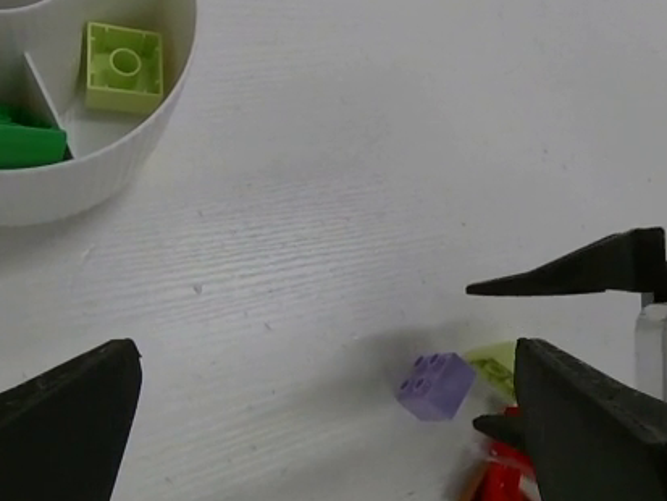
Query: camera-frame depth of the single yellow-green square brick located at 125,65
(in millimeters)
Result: roughly 291 mm
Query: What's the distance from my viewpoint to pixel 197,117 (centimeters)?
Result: roughly 34.6 cm
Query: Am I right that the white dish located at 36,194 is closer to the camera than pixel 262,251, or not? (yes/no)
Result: yes
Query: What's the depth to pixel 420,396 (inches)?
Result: roughly 13.0 in
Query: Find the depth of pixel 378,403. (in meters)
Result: roughly 0.346 m
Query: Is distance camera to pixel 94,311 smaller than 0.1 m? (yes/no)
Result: no
